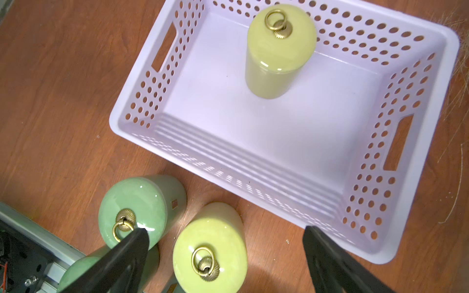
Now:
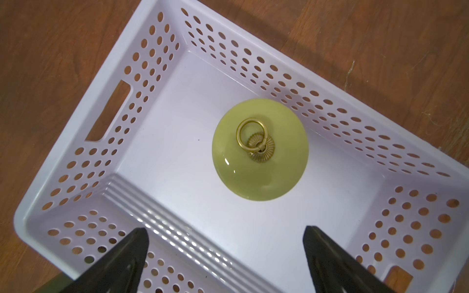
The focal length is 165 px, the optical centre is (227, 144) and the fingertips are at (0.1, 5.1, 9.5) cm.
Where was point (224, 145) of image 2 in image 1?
[256, 34]
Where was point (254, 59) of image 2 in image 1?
out of view
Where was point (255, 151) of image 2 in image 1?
[279, 29]
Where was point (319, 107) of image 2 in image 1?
[328, 22]
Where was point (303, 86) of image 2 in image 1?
[314, 4]
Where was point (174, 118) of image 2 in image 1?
[205, 63]
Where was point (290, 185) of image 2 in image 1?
[303, 58]
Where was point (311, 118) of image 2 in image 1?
[323, 41]
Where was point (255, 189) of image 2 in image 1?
[280, 60]
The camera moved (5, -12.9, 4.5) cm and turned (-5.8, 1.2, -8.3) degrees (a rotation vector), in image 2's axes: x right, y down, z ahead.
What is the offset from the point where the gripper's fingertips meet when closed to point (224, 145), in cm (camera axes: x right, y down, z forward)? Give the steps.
Match in image 1: (256, 34)
Lens distortion: small, but non-square pixels can throw off triangulation
Depth ≈ 13.4 cm
Right of the camera = (x - centre x) × depth / focal length = (224 - 227) × 13.4 / 165 = -0.2 cm
Down from the camera = (y - centre y) × depth / focal length = (145 - 144) × 13.4 / 165 = 0.1 cm
From the fingertips = (right, down, depth) - fingertips = (-0.2, 0.1, 13.4) - (0.1, 5.1, 9.5) = (-0.3, -5.0, 3.9) cm
Between the fingers? no
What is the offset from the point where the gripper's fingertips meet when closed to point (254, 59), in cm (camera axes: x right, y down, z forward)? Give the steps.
Match in image 1: out of view, so can't triangulate
Depth ≈ 16.4 cm
Right of the camera ≈ 2.7 cm
Down from the camera ≈ -7.9 cm
From the fingertips = (right, down, depth) - fingertips = (2.7, -7.9, 16.4) - (0.1, 5.1, 9.5) = (2.6, -13.0, 6.9) cm
Between the fingers? no
